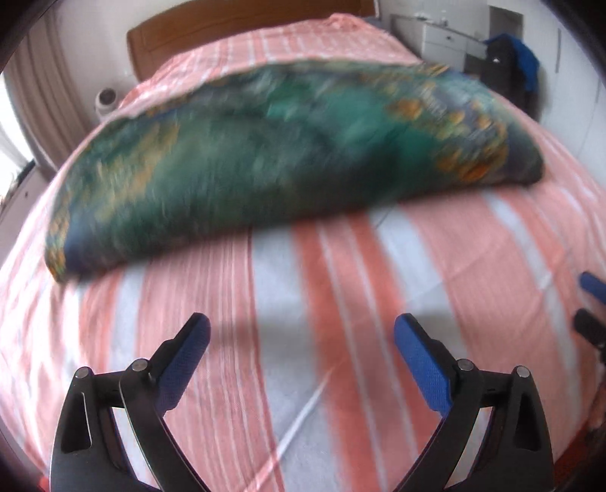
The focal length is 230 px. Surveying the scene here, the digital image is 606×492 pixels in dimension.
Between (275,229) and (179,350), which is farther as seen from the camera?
(275,229)

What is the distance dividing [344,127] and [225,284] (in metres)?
0.13

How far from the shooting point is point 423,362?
7.7 cm

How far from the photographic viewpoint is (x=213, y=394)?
0.369ft

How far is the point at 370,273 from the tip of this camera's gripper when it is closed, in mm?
53

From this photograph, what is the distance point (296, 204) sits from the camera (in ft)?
0.51

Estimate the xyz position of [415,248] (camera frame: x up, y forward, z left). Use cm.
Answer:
(0.1, 15.4, -8.3)

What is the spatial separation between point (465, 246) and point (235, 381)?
0.615 ft

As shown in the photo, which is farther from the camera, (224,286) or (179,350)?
(224,286)

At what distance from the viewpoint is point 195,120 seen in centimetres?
15.8

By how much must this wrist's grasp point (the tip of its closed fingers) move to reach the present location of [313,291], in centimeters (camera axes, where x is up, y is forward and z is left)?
(0.9, 1.6, -0.9)

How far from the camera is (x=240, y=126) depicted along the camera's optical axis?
14.7cm

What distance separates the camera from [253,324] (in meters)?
0.14

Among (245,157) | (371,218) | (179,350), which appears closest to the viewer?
(179,350)

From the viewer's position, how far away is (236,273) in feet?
0.52

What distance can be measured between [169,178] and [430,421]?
22.2 cm

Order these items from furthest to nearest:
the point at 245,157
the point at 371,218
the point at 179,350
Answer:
1. the point at 371,218
2. the point at 245,157
3. the point at 179,350

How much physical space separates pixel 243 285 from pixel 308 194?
2.93 inches

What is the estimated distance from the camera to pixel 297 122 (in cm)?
14.4

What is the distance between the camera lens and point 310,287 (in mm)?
147

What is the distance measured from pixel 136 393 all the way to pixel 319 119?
0.579 ft

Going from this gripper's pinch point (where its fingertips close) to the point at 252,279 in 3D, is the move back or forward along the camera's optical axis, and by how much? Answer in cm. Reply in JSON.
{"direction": "forward", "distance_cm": 2.4}

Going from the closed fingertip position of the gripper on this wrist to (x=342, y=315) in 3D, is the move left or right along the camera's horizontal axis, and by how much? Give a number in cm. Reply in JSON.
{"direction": "right", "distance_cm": 2.6}

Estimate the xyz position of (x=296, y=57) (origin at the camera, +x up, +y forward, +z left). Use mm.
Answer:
(808, 734, 16)

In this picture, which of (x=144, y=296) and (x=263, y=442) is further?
(x=144, y=296)

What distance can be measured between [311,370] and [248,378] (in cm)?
3.6

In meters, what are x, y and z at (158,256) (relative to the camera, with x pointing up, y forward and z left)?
(-0.005, 0.173, 0.120)
